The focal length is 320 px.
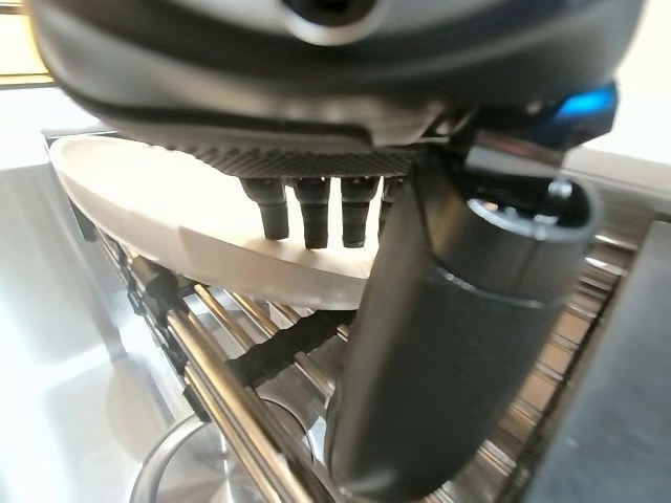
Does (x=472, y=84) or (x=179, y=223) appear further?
(x=179, y=223)

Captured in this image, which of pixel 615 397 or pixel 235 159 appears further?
pixel 615 397

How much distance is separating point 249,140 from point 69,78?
28mm

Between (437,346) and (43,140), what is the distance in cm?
31.5

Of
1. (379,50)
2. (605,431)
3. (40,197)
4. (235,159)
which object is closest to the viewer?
(379,50)

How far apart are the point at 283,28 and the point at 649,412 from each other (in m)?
0.186

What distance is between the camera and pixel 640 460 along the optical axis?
0.123 meters

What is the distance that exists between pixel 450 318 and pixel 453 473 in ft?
0.162

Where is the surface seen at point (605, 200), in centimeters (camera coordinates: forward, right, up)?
(18.9, 15.3, 3.7)

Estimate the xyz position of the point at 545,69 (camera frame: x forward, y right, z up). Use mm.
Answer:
(47, 29, 29)

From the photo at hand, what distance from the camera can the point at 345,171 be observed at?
0.255 ft

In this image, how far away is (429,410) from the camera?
0.072 metres

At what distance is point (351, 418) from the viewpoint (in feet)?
0.263

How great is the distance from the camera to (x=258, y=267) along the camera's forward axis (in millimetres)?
111

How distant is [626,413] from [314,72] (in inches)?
6.90

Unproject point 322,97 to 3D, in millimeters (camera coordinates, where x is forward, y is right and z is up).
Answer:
(51, -4, 27)

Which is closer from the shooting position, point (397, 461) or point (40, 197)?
point (397, 461)

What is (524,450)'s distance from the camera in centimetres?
14.3

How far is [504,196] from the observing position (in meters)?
0.056

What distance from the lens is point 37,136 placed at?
0.233 m

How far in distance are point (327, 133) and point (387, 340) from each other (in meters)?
0.043

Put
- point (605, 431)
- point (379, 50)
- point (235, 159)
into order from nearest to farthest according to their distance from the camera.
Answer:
point (379, 50) → point (235, 159) → point (605, 431)

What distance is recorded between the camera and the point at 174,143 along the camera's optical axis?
6.3 cm
